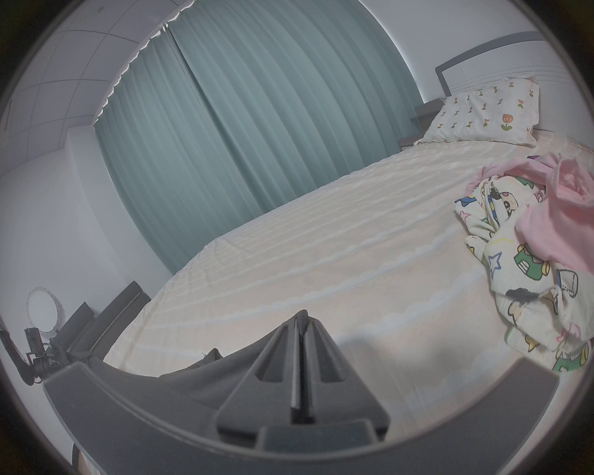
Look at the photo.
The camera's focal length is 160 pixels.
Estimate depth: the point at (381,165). 66.6 centimetres
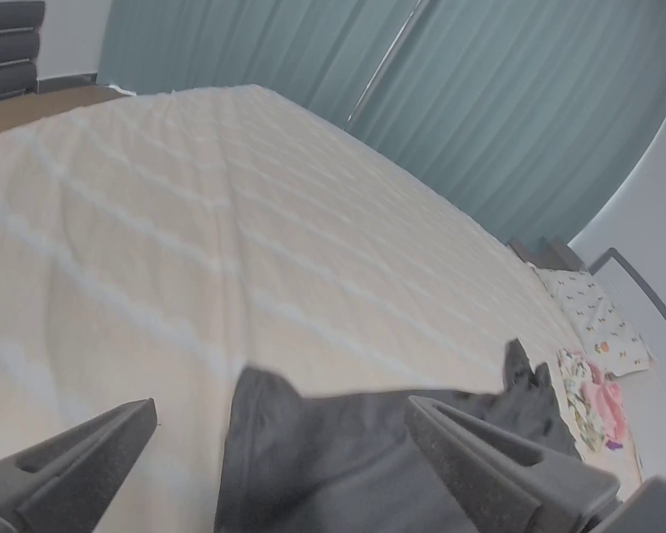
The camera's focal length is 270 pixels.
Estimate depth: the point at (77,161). 19.2 centimetres
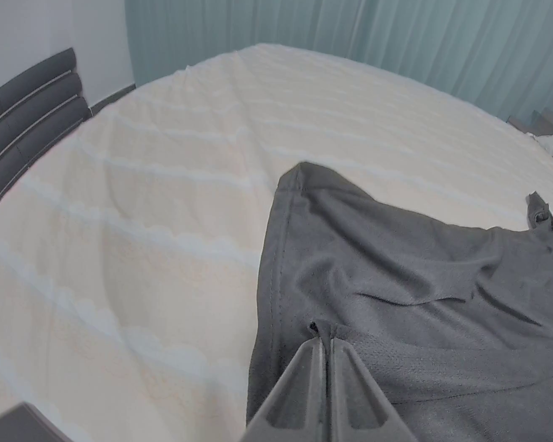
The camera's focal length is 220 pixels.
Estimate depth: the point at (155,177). 21.5 centimetres
